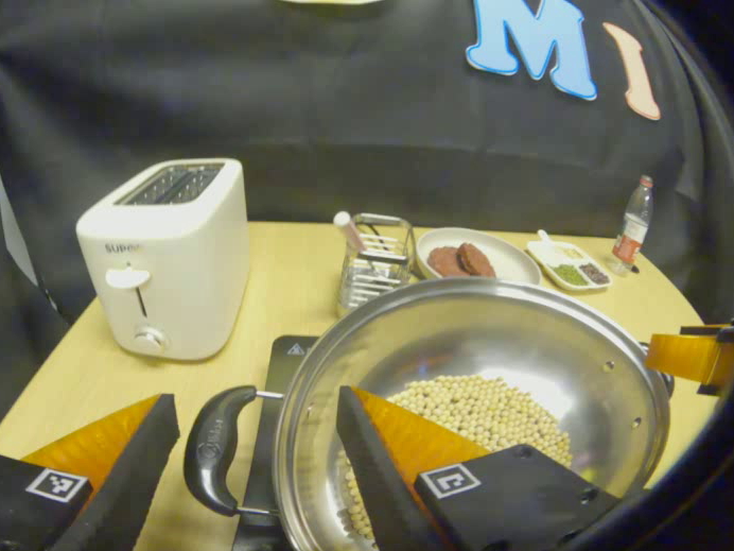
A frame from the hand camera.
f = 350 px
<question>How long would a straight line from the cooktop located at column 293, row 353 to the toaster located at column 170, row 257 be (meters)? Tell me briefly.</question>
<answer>About 0.144 m.</answer>
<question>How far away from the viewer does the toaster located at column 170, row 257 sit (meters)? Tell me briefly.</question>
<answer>Approximately 0.232 m.</answer>
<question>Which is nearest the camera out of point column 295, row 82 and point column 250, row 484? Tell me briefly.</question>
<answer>Point column 250, row 484 is in front.</answer>
